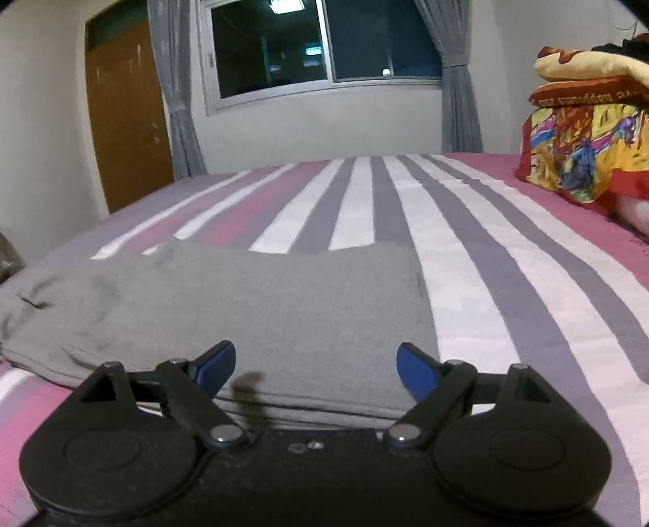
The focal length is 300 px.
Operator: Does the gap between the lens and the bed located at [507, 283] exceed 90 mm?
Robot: Yes
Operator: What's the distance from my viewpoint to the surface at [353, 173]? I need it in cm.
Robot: 75.7 cm
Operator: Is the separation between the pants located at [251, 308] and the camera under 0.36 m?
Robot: Yes
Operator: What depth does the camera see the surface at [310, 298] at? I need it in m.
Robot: 0.241 m
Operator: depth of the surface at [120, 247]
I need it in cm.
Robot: 47.9 cm
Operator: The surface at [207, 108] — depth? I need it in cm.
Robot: 170.1 cm
